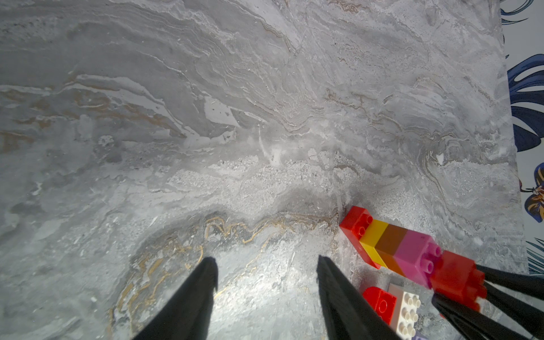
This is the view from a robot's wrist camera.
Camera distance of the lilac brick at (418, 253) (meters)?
0.167 m.
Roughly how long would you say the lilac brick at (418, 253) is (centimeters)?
4.4 cm.
